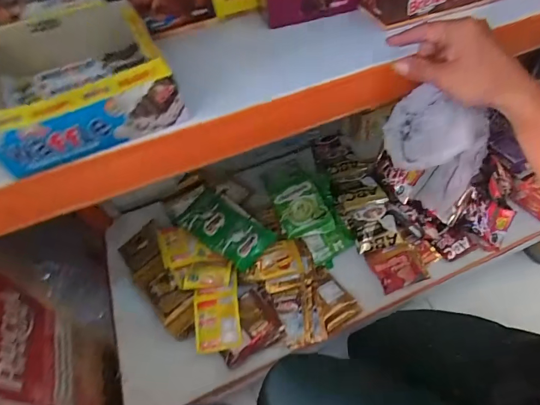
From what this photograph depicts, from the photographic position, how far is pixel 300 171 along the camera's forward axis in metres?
0.83

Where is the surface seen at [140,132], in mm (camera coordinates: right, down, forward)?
(-120, -65, 351)

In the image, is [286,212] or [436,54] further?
[286,212]

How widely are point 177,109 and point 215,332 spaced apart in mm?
377

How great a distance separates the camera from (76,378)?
1.778 ft

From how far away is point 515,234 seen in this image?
652 mm

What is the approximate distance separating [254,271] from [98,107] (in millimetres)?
415

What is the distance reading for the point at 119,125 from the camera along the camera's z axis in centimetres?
33.3

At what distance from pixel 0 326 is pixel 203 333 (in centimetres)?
26.1

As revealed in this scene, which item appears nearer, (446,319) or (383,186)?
(446,319)

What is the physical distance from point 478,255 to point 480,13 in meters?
0.41

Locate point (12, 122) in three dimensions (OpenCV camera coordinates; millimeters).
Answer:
(-198, -62, 300)

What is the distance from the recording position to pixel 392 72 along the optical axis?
37.8 cm

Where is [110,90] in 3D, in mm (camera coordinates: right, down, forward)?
(-130, -92, 312)

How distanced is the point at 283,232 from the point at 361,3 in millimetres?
415

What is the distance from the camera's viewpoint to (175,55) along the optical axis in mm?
557

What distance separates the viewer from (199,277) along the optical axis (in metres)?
0.63

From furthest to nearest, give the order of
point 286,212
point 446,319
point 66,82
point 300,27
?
point 286,212 → point 446,319 → point 300,27 → point 66,82

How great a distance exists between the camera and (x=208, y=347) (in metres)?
0.58

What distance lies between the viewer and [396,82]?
39.3cm

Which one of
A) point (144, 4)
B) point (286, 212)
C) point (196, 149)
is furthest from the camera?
point (286, 212)

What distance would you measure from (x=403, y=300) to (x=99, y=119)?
0.55m

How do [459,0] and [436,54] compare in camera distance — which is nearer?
[436,54]
